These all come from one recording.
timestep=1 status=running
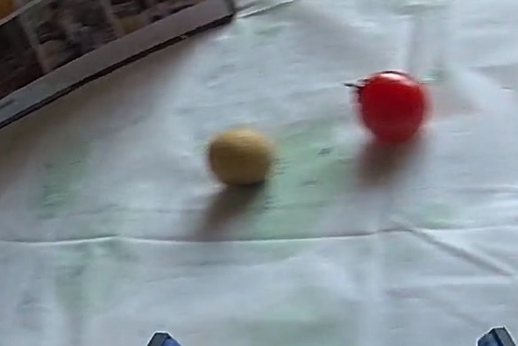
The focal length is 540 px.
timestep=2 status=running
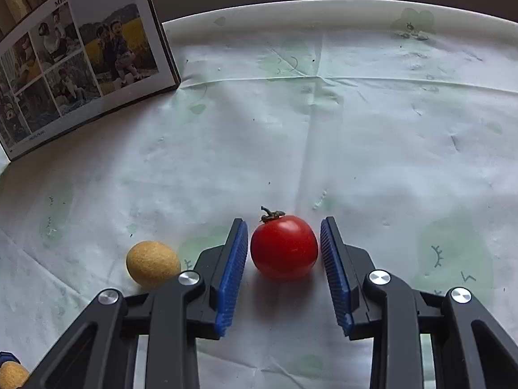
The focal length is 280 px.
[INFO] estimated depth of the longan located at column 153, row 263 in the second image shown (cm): 11
